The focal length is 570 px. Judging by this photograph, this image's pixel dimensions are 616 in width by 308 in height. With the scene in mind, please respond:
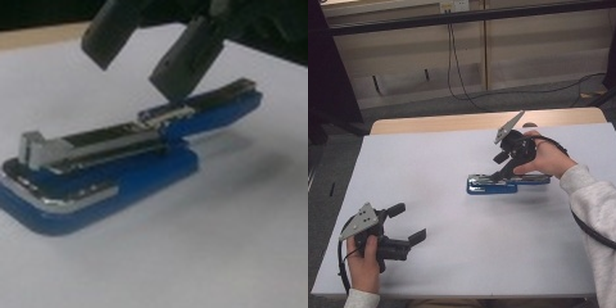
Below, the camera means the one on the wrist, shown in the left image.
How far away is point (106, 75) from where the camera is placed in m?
0.510

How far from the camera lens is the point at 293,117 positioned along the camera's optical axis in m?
0.508

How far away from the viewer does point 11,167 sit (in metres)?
0.298

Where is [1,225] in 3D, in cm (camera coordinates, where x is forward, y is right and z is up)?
(28.1, -7.7, -3.6)

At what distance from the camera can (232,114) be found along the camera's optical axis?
1.340ft

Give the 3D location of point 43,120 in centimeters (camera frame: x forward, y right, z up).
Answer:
(40.2, -7.8, 2.3)

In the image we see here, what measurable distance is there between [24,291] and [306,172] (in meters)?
0.238

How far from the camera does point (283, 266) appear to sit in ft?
0.972

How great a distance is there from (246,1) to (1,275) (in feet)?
0.608

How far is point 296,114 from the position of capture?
1.684 ft

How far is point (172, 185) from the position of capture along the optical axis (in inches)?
13.85

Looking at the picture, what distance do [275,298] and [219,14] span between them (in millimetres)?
145

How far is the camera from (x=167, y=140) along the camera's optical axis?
35.6 centimetres

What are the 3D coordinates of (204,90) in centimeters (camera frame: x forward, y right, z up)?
(52.3, 4.3, 5.5)

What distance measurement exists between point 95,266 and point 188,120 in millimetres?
135

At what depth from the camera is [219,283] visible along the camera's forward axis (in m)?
0.273

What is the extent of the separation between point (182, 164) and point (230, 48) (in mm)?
345
